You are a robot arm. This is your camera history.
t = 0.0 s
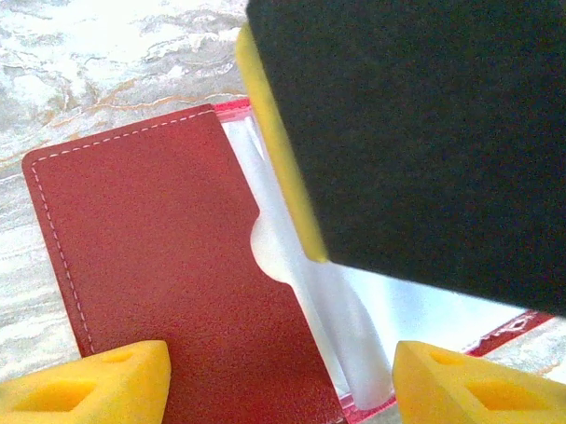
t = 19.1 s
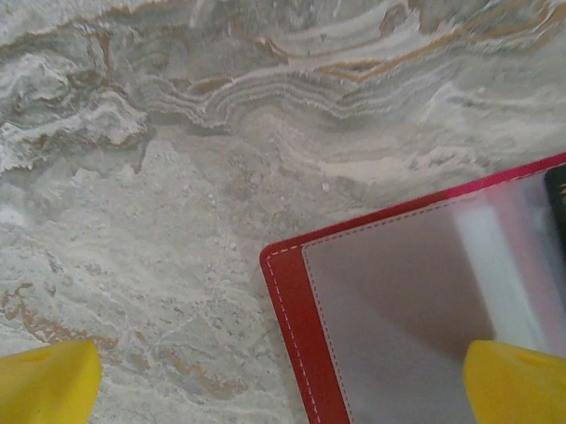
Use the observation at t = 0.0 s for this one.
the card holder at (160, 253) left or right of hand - Left.
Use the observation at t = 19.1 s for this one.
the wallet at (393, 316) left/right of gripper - Right.
